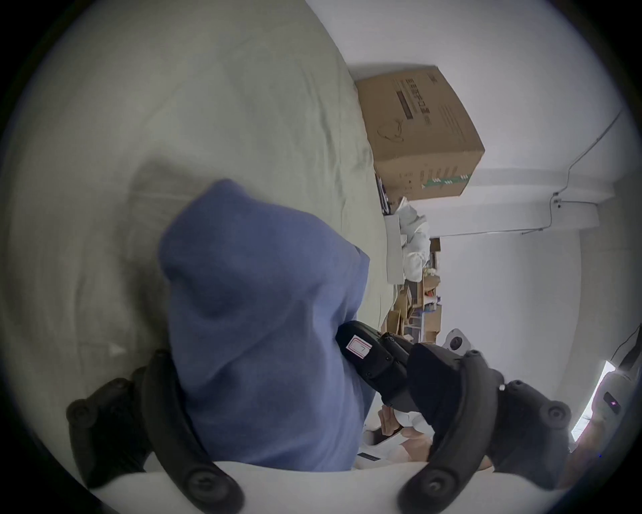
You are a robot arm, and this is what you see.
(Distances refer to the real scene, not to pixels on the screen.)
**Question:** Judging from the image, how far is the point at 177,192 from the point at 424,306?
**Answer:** 277.7 centimetres.

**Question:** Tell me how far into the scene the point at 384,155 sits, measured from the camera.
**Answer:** 67.3 centimetres.

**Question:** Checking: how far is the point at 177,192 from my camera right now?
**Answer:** 6.4 centimetres.

